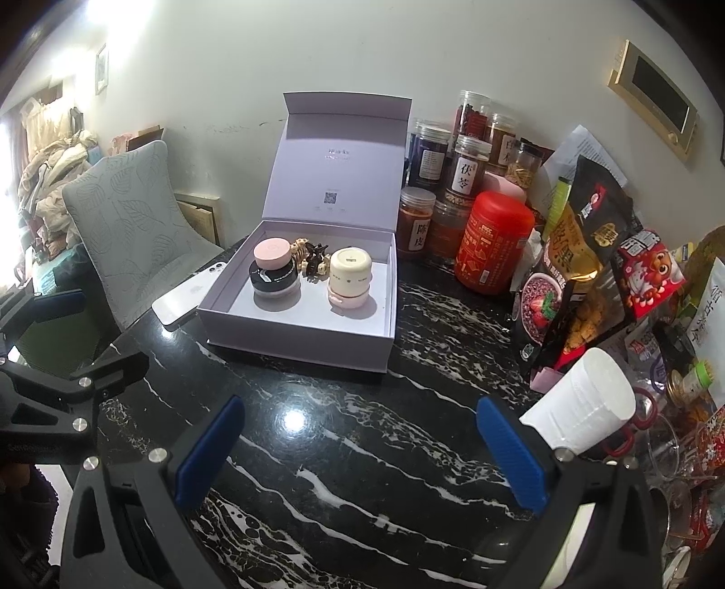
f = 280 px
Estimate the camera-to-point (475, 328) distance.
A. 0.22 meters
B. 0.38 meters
B
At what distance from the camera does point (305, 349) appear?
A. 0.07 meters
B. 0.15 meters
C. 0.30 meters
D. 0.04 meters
C
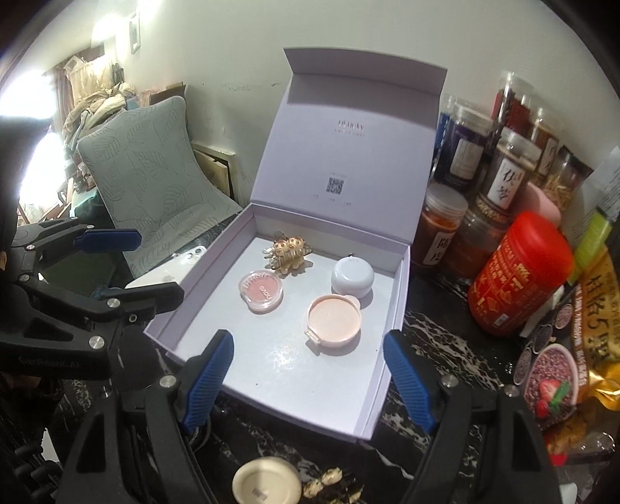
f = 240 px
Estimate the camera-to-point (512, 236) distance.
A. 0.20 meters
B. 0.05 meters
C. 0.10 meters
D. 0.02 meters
A
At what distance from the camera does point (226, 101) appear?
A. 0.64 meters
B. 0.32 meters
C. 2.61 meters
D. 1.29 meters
A
